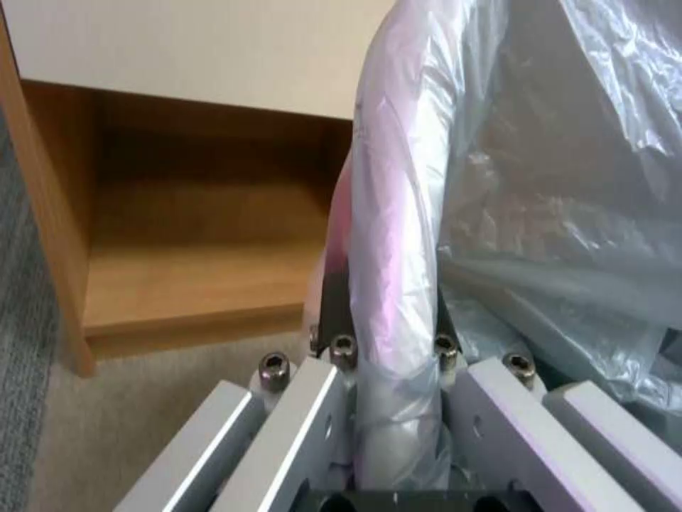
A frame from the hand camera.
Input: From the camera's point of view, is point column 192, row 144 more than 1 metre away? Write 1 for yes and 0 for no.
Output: 0
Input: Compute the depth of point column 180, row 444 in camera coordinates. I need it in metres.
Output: about 0.074 metres
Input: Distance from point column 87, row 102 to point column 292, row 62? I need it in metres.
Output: about 0.320 metres
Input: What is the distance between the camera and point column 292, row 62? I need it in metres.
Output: about 0.282 metres
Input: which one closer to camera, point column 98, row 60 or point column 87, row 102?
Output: point column 98, row 60
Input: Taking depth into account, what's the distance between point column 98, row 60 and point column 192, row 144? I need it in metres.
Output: about 0.382 metres
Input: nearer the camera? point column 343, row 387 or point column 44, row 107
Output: point column 343, row 387
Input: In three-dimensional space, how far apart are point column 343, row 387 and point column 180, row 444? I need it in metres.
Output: about 0.040 metres
